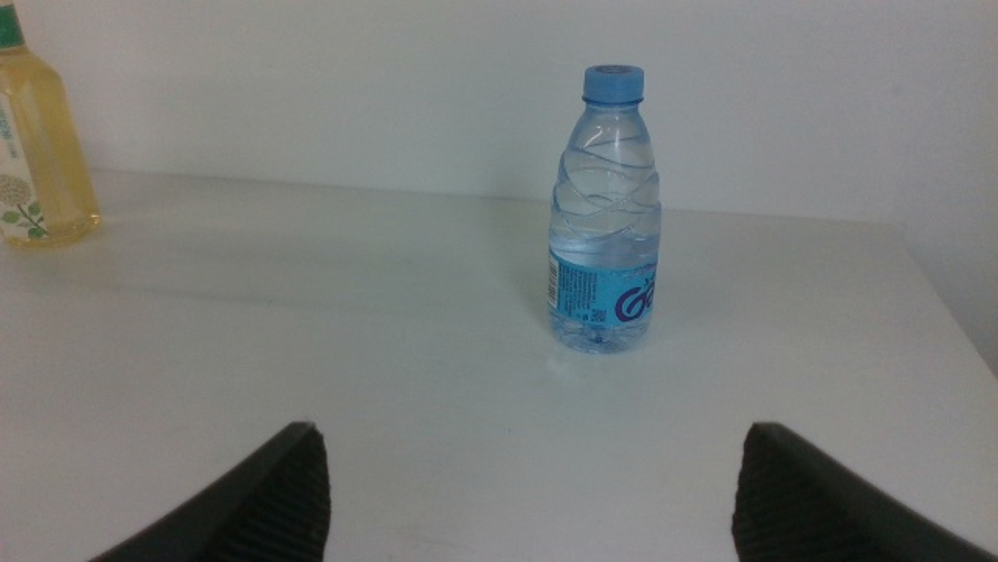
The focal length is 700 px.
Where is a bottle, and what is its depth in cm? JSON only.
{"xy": [604, 231], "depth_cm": 38.8}
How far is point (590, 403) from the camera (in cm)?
39.2
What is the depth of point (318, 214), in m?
0.62
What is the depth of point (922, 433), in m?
0.37
